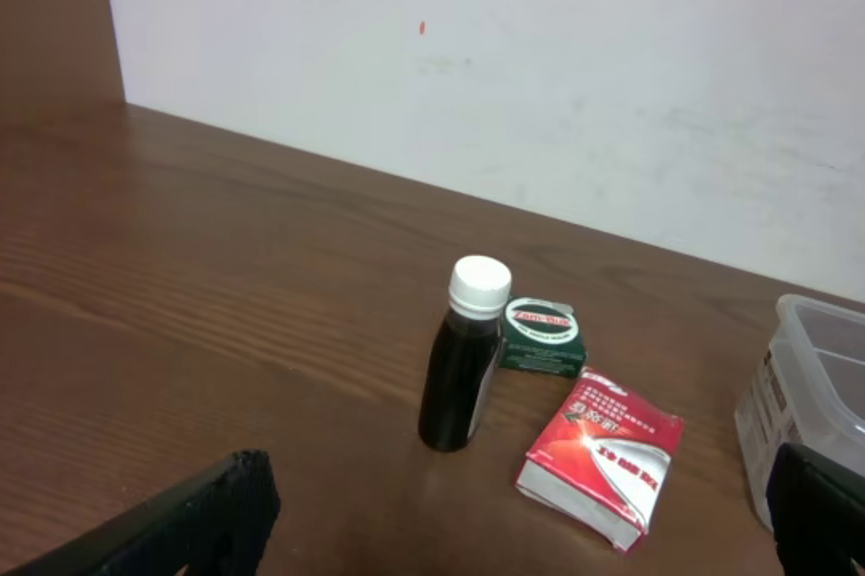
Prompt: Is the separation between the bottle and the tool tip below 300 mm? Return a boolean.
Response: true

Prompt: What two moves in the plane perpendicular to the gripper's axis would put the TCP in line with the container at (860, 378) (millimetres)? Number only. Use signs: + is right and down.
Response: [218, 119]

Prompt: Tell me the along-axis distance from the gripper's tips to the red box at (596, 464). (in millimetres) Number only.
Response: 134

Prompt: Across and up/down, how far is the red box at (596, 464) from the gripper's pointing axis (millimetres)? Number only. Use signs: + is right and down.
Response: [45, 131]

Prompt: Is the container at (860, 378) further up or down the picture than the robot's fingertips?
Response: up

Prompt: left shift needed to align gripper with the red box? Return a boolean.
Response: false

